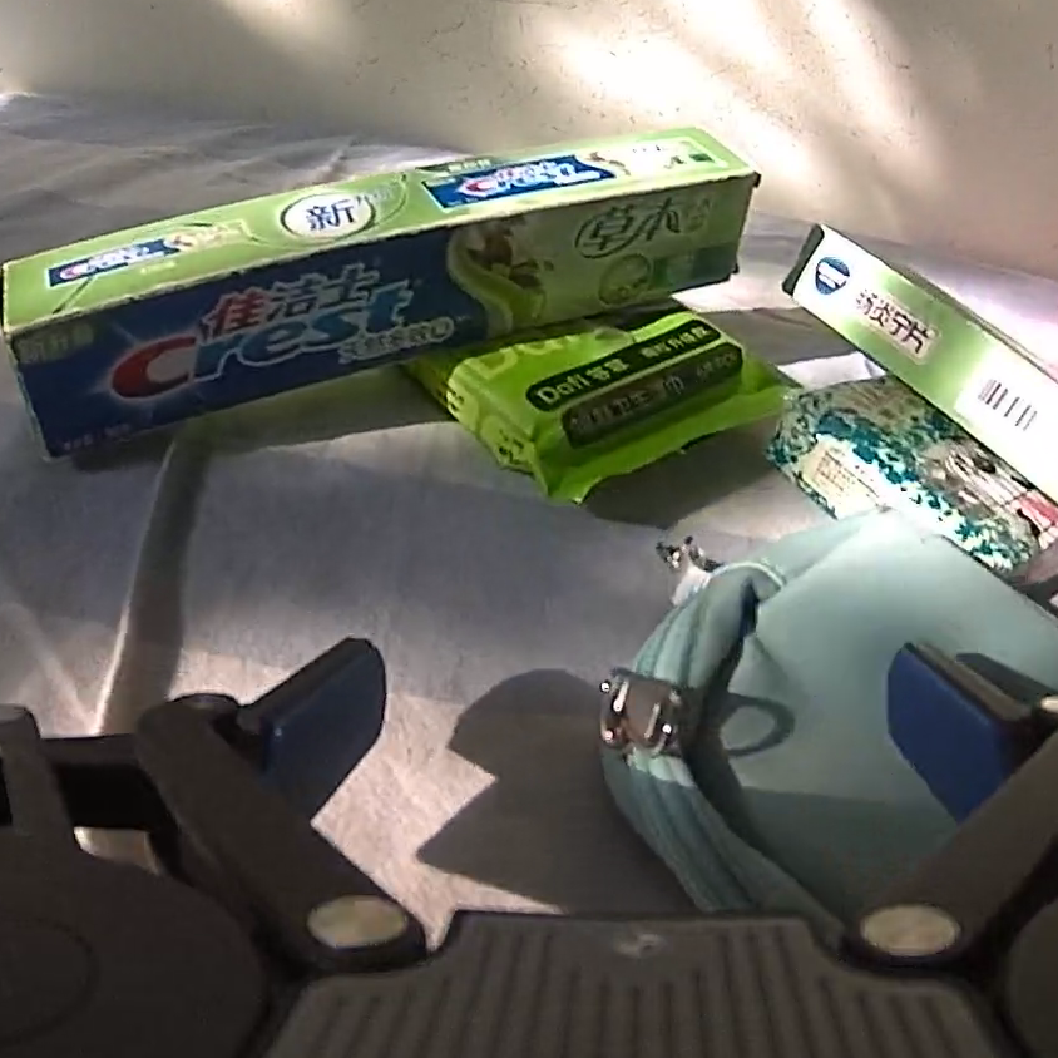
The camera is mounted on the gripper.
For the quickest grab of the patterned packet at (908, 471), should the gripper parked at the left or right edge of the picture be used?
right

Would shifting the patterned packet at (908, 471) a little to the right in the picture bring it closer to the green wipes pack at (619, 396) there?
no

